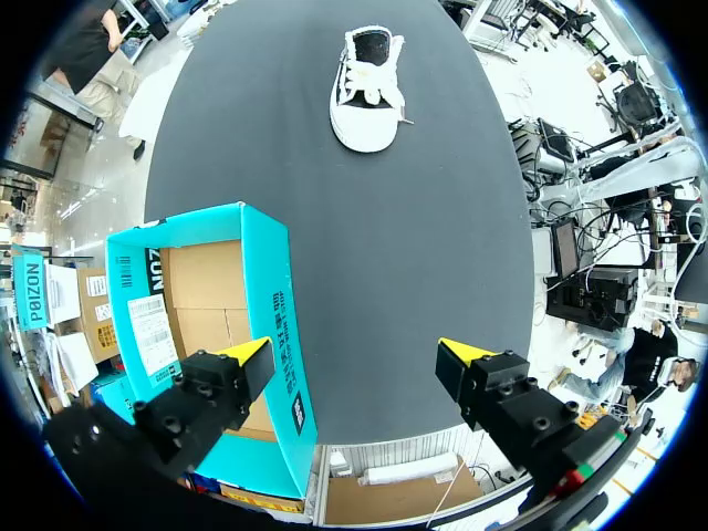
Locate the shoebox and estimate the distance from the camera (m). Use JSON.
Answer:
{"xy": [214, 321], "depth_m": 0.312}

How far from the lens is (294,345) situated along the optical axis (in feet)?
0.94

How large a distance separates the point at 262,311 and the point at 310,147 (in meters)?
0.25

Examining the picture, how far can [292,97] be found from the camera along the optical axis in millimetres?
312

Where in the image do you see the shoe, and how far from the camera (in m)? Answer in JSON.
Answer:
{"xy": [368, 89], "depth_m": 0.243}

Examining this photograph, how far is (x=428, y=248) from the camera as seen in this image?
0.32 metres

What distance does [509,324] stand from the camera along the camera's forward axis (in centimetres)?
32.6

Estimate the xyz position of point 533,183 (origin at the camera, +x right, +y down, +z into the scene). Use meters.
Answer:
(0.958, -0.423, 0.945)

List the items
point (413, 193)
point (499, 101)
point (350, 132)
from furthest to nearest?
point (499, 101) → point (413, 193) → point (350, 132)

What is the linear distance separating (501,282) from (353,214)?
25.8 centimetres

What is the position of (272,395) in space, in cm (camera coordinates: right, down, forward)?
(-7.9, 12.7, 18.5)

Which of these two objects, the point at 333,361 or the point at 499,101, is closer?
the point at 333,361

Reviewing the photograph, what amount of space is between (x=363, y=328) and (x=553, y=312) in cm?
143.9

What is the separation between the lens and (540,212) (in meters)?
0.95

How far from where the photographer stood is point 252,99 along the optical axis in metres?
0.31

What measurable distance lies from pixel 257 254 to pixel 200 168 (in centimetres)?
26.0

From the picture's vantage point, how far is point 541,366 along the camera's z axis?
3.977 ft

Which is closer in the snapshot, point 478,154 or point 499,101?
point 478,154

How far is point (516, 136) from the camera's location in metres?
0.89
